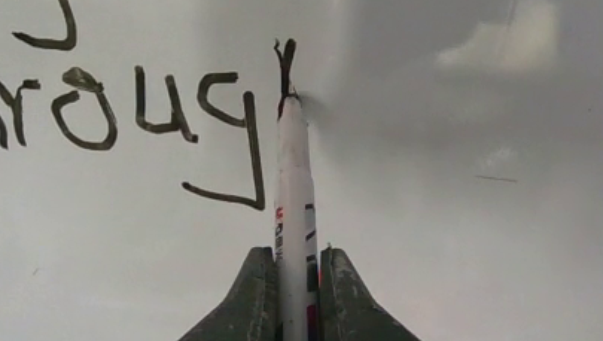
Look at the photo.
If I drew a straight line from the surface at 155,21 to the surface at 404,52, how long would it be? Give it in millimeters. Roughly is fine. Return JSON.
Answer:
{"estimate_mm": 67}
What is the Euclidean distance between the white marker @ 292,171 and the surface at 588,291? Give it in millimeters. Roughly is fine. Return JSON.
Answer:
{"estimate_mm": 108}
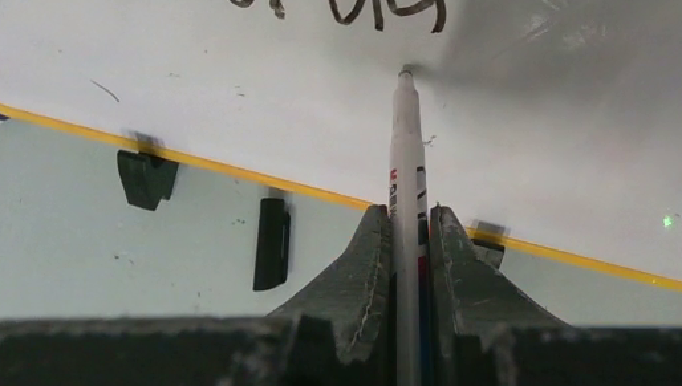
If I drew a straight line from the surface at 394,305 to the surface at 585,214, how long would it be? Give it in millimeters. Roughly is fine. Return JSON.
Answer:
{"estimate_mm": 142}
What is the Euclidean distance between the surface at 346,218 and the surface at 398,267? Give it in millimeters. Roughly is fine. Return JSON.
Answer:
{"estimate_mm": 166}
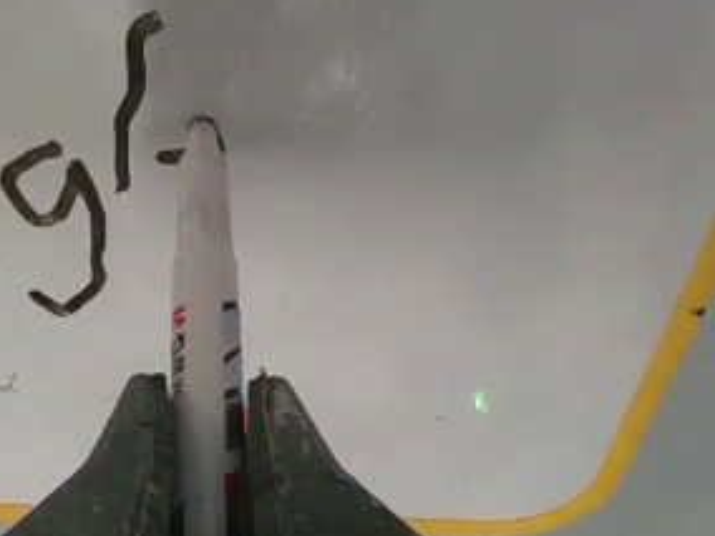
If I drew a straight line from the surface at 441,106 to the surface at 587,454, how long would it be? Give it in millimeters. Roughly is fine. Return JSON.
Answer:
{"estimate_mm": 101}
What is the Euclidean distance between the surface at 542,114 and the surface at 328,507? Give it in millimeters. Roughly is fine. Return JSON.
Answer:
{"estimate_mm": 103}
